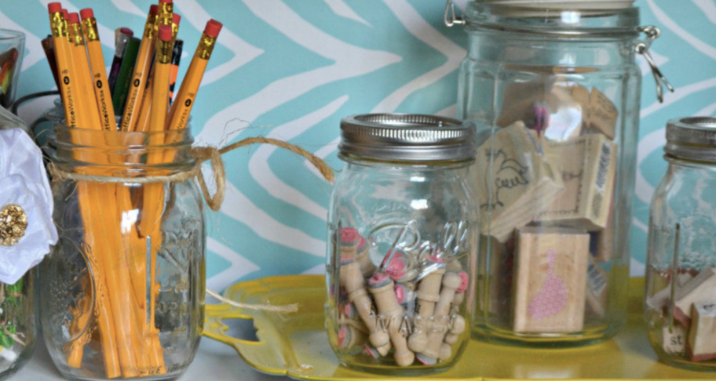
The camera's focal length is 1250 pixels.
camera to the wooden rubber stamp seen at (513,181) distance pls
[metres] 0.688 m
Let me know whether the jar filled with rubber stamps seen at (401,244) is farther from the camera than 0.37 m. yes
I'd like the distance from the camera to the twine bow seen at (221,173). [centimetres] 63.6 cm
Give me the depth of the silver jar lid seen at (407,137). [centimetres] 61.2 cm
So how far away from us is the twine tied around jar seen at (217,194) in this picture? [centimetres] 64.1 cm
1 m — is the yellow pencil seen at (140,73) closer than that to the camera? yes
